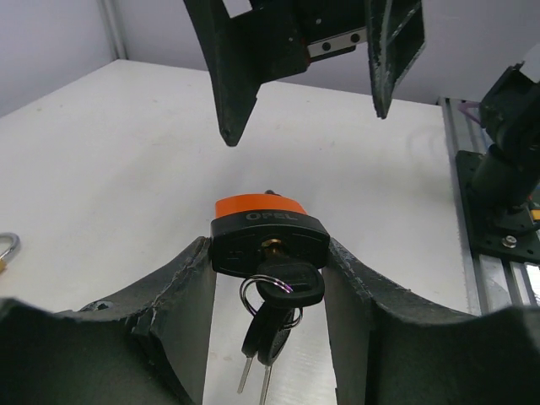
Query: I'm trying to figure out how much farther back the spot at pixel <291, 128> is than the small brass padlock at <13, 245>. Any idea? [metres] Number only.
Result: 0.200
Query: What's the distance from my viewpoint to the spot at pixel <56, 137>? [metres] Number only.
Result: 0.496
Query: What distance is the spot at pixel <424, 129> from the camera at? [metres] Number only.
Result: 0.538
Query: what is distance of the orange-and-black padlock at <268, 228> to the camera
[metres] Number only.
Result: 0.122
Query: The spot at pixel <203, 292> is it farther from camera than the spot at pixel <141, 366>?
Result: Yes.
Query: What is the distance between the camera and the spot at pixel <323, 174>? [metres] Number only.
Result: 0.442
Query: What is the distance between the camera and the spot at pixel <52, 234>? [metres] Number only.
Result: 0.352
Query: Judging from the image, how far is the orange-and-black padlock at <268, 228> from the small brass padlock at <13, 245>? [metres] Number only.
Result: 0.333
